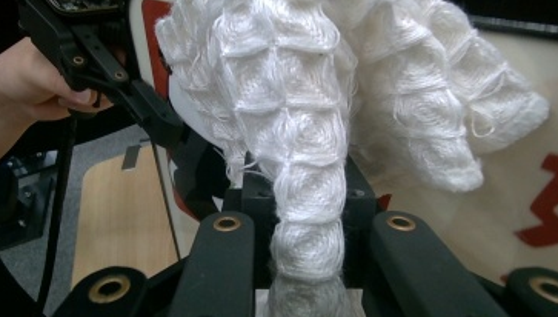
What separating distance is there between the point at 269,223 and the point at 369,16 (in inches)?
2.08

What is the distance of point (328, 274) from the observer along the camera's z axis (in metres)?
0.07

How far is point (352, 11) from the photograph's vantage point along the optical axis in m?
0.07

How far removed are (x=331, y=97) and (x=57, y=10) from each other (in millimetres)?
195

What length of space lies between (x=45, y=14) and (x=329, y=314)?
0.22 meters

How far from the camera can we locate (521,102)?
0.252ft

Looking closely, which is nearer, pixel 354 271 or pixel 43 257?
pixel 354 271

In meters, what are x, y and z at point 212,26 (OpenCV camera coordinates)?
(-0.015, -0.030, 0.076)

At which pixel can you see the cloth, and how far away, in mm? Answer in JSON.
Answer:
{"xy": [311, 160], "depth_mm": 72}

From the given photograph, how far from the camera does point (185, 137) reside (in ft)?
0.63

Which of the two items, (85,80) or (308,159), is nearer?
(308,159)

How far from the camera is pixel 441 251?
0.07 meters

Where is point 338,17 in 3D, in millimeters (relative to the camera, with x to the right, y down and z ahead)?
(14, -32, 75)

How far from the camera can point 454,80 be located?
80 mm

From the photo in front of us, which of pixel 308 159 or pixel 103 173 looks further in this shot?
pixel 103 173

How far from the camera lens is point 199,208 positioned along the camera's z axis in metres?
0.22

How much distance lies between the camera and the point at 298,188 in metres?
0.07
